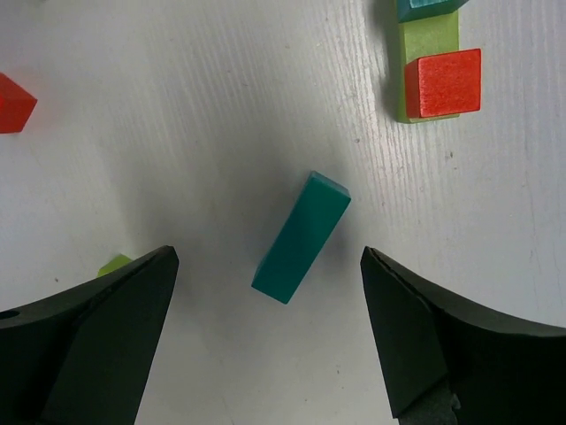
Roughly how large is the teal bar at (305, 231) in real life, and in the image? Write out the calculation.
True span ≈ 7.6 cm
Edges: (269, 295), (333, 182)
Span in the image = √((333 − 269)² + (295 − 182)²) = 130 px
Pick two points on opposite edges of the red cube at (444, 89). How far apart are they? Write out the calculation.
True span ≈ 2.4 cm
Edges: (440, 55), (448, 114)
Span in the image = √((448 − 440)² + (114 − 55)²) = 60 px
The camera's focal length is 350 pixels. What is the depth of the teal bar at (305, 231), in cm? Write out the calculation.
Depth = focal length × true span / span in the image = 350 × 7.6 / 130 = 20.5 cm
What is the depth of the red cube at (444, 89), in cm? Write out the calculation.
Depth = focal length × true span / span in the image = 350 × 2.4 / 60 = 14.0 cm
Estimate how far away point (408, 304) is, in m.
0.097
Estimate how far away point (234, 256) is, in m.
0.228
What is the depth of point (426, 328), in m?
0.084
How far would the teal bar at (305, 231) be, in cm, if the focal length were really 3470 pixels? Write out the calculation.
Depth = focal length × true span / span in the image = 3470 × 7.6 / 130 = 202.9 cm
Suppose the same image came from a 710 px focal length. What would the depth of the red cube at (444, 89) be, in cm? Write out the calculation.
Depth = focal length × true span / span in the image = 710 × 2.4 / 60 = 28.4 cm
